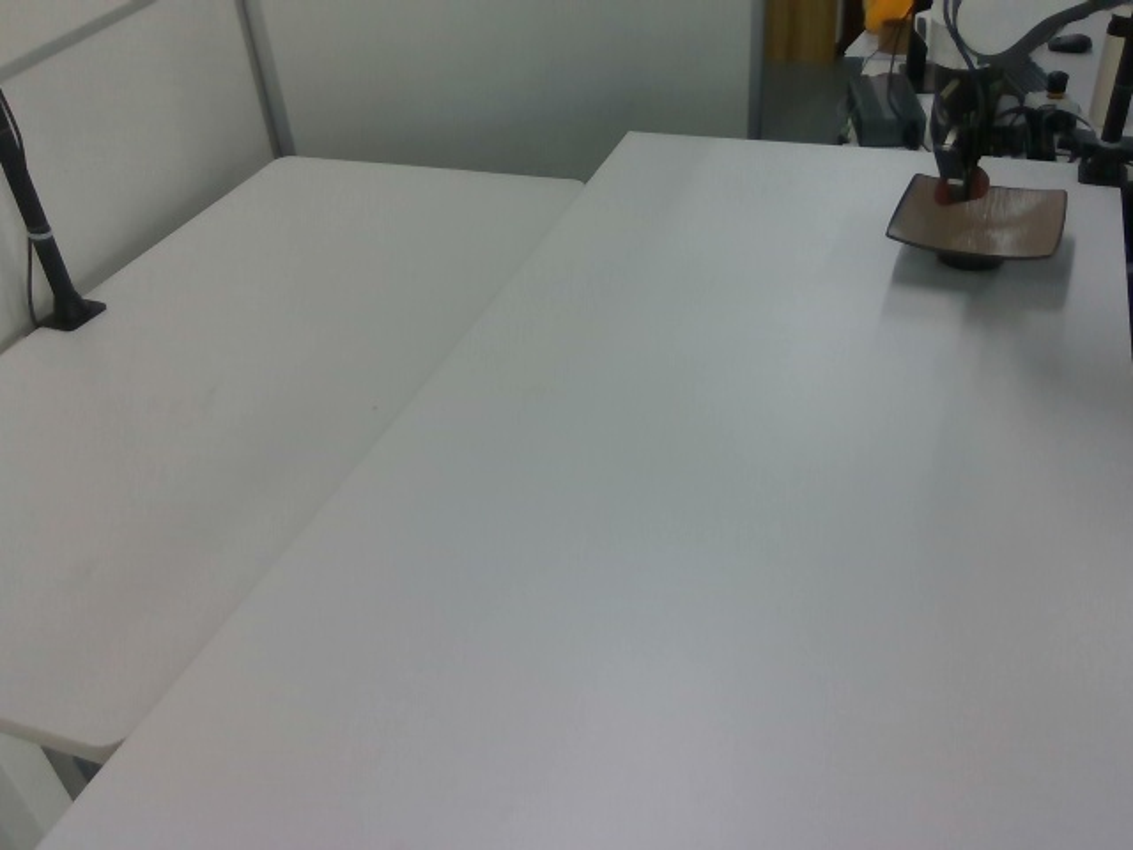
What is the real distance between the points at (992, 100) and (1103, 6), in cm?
25.3
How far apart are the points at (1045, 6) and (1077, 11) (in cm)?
2.9
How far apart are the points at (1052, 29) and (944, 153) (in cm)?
24.2
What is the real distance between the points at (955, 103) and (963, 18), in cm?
18.7
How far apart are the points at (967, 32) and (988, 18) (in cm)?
2.7
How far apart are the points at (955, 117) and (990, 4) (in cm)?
22.3
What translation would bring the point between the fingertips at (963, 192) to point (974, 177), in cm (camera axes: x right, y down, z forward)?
1.0, -1.6, -0.8
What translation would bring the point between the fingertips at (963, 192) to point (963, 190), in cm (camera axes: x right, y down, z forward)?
-0.9, 0.3, -2.4
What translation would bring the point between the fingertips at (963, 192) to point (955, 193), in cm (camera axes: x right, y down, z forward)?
-1.8, 0.6, -1.9
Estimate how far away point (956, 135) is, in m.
1.263
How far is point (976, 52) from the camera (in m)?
1.081
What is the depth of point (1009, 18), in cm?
103.7
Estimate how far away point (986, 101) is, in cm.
123.6
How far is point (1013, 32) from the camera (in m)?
1.044
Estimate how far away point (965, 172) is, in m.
1.307
